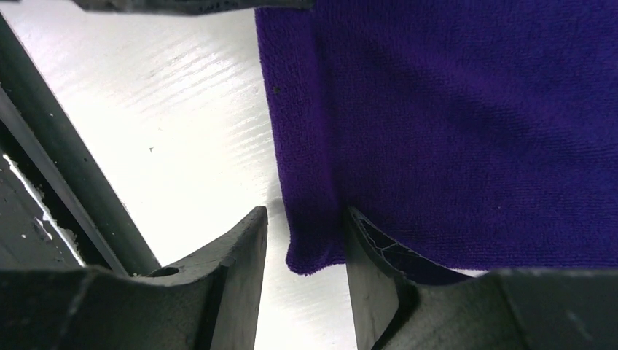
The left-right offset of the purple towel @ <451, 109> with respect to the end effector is 6.1 cm right.
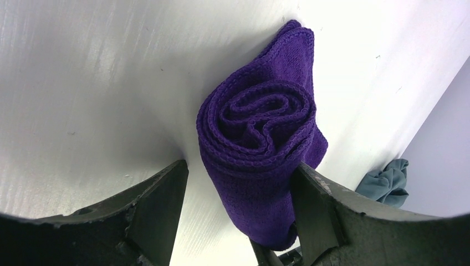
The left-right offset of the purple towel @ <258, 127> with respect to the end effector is 1.2 cm right.
